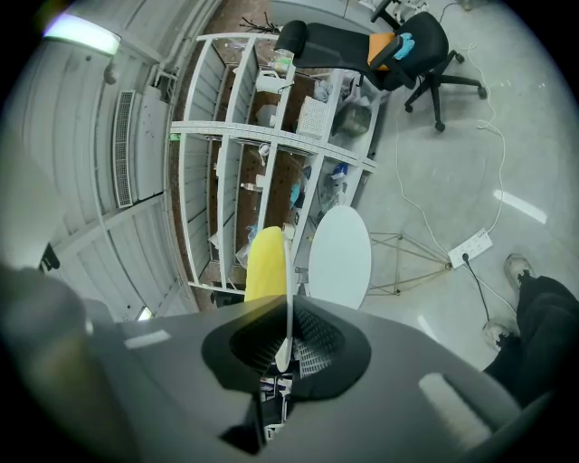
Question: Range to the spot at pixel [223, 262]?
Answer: 1.52 metres

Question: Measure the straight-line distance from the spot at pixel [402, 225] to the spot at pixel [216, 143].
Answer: 2.10 metres

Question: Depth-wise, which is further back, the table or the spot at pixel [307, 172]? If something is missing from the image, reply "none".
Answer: the spot at pixel [307, 172]

